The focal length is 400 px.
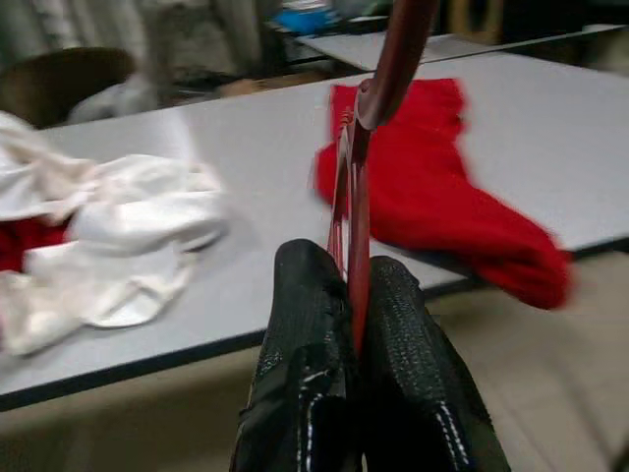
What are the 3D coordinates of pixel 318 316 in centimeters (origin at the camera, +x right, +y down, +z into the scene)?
(0.1, 1.3, 6.3)

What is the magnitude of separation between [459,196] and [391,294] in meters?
0.30

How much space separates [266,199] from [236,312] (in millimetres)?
175

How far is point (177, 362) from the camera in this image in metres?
0.28

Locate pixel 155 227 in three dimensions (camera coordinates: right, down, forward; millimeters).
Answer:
(-131, -6, 332)

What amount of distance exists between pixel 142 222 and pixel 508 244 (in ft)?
0.92

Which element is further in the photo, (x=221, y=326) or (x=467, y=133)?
(x=467, y=133)

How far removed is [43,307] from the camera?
293mm

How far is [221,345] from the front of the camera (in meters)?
0.28

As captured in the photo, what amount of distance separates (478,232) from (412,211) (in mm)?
60

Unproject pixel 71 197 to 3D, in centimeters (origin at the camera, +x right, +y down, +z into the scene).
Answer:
(-24.1, -3.7, 39.7)

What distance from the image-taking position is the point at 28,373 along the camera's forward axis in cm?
26.8

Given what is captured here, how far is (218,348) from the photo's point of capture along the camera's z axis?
279mm

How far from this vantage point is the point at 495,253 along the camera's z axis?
27.4 cm

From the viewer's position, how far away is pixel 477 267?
0.29m

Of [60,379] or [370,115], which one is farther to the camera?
[60,379]

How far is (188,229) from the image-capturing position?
344 mm

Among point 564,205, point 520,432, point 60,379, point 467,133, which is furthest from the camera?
point 520,432

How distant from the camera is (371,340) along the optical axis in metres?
0.07

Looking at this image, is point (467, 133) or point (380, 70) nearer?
point (380, 70)

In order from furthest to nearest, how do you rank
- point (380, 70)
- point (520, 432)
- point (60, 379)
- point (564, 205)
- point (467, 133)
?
point (520, 432) > point (467, 133) > point (564, 205) > point (60, 379) > point (380, 70)

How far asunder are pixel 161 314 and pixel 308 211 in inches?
6.80

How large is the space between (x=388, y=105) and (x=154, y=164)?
420mm
